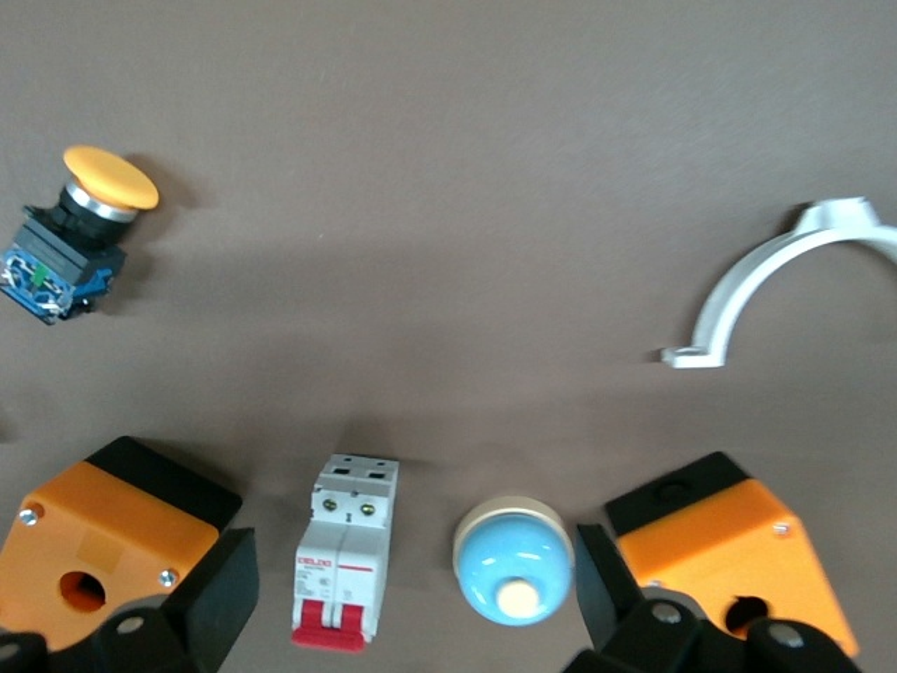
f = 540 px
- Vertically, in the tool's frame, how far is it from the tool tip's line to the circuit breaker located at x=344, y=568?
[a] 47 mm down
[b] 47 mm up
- a
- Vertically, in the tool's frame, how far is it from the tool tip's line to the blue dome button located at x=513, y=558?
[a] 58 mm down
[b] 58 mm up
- a
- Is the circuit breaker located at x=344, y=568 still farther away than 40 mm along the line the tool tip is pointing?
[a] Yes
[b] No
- a
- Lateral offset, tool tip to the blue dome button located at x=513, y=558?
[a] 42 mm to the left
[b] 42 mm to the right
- b
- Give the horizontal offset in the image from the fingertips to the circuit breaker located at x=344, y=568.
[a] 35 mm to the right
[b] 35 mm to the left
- b
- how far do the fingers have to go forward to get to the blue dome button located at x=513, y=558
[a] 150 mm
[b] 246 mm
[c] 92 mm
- c
